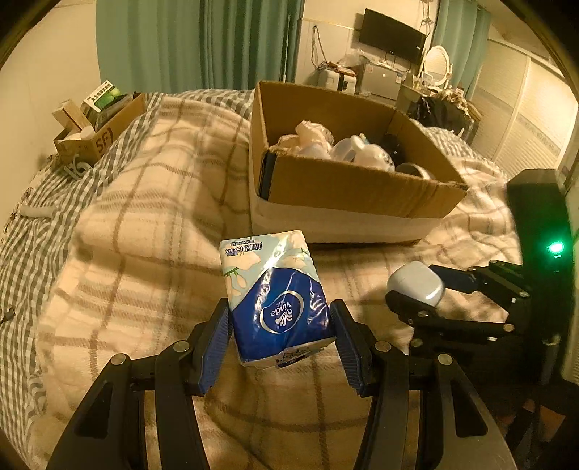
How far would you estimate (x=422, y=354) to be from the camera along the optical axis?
0.309 feet

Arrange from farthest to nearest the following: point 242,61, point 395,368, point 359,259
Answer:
point 242,61 → point 359,259 → point 395,368

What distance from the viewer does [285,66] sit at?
5.483 feet

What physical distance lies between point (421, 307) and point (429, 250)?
13.2 centimetres

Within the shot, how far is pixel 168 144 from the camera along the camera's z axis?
220mm

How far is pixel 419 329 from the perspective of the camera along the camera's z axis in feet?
0.379

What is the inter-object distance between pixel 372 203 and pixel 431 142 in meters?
0.161

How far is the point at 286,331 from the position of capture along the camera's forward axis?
0.330ft

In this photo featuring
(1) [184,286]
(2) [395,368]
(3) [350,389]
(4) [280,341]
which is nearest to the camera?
(2) [395,368]

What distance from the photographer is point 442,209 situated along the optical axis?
7.33 inches

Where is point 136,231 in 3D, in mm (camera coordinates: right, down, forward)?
(-103, -11, 134)

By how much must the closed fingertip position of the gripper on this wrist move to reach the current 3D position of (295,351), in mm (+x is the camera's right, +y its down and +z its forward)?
(8, 17, -29)

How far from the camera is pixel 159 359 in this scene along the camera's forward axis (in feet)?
0.217

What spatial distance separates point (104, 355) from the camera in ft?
0.279

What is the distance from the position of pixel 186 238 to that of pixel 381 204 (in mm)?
154

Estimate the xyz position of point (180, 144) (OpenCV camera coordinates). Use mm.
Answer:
(-118, -123, 225)

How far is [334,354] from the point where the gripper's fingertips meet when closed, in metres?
0.062

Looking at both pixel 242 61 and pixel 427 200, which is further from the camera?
pixel 242 61

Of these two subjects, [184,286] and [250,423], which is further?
[184,286]

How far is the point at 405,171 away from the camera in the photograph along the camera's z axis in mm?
229

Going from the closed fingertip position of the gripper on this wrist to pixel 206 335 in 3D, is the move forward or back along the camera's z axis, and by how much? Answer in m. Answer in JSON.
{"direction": "back", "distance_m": 0.048}

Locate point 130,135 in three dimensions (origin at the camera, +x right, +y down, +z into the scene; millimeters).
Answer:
(-255, -189, 279)

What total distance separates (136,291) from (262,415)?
12.8 centimetres

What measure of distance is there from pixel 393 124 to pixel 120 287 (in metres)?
0.396

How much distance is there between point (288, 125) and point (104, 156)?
336mm

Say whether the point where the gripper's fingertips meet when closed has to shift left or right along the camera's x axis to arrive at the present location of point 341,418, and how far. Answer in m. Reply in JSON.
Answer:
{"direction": "right", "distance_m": 0.039}

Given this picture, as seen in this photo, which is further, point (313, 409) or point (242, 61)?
point (242, 61)
